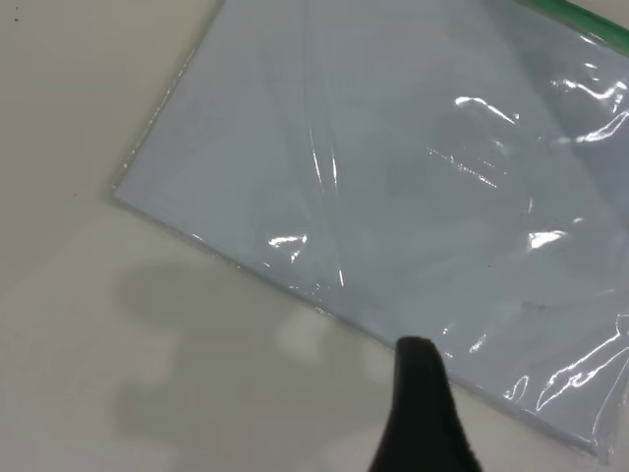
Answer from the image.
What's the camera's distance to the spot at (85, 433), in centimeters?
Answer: Roughly 32.1 cm from the viewpoint.
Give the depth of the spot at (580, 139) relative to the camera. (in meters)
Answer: 0.375 m.
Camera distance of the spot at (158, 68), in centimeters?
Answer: Looks like 34.6 cm.
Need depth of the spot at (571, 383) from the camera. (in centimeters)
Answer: The spot at (571, 383) sits about 35.9 cm away.
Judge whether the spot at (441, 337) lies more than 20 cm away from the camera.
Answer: yep
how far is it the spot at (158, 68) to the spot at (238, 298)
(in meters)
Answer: Around 0.139 m.
